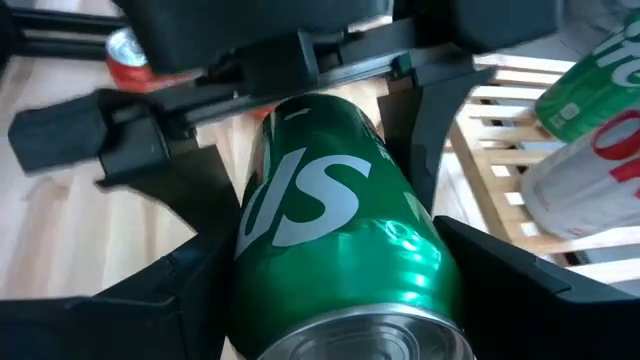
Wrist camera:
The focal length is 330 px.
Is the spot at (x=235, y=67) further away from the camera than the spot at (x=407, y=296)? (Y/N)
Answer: Y.
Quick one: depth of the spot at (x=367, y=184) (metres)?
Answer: 0.093 m.
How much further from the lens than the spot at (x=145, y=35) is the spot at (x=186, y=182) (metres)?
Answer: 0.053 m.
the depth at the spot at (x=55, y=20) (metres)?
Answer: 0.448 m.
